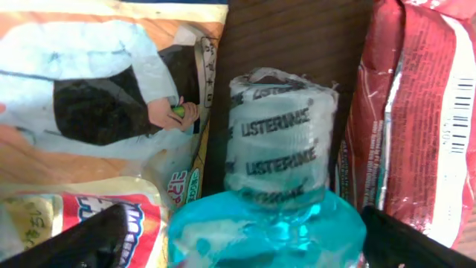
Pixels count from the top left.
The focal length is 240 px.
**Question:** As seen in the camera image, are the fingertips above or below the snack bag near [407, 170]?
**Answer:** The fingertips appear below the snack bag near [407, 170] in the camera image.

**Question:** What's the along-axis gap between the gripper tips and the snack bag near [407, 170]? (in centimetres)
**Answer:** About 1.0cm, forward only.

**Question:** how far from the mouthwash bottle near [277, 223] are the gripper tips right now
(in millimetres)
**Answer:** It's 24mm.

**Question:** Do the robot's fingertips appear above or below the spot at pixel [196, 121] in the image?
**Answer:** In the image, the robot's fingertips are below the spot at pixel [196, 121].

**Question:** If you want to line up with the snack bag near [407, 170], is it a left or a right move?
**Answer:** My answer: right.

